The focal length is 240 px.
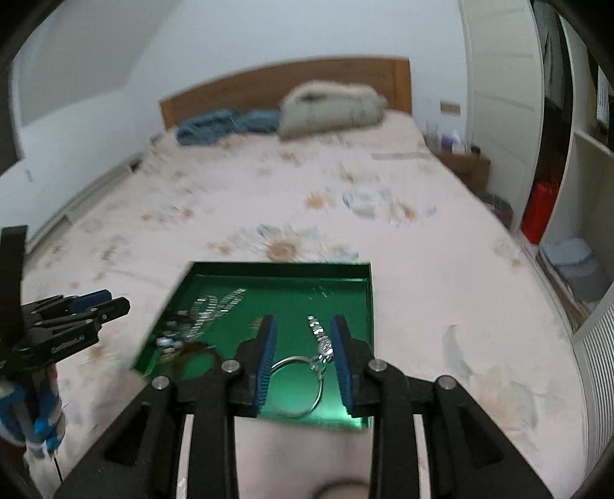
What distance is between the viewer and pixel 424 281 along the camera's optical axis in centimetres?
32.0

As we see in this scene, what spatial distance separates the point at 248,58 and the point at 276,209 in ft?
4.540

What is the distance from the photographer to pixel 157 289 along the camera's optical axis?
0.378 m

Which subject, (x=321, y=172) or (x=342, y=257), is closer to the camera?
(x=342, y=257)

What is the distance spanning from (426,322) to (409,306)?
3.4cm

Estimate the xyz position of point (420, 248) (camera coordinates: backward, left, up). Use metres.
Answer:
(-0.379, -0.203, 0.016)

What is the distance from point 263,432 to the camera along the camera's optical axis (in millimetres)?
194

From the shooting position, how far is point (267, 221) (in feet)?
1.666

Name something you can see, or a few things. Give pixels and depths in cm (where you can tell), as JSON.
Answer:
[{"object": "metal watch", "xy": [321, 338], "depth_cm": 27.2}, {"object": "silver bangle", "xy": [297, 388]}]

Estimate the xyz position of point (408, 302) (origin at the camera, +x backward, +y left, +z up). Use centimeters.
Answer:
(-29.7, -14.3, -6.0)

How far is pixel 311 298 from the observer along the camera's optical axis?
0.329m

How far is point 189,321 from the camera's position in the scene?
31.5 centimetres

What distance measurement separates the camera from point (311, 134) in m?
1.021

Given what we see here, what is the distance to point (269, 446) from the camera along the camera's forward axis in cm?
18.2

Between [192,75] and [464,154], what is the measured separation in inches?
75.87

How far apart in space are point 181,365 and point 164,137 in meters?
1.633

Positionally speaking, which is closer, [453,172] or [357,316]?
[357,316]

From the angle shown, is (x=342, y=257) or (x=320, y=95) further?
(x=320, y=95)
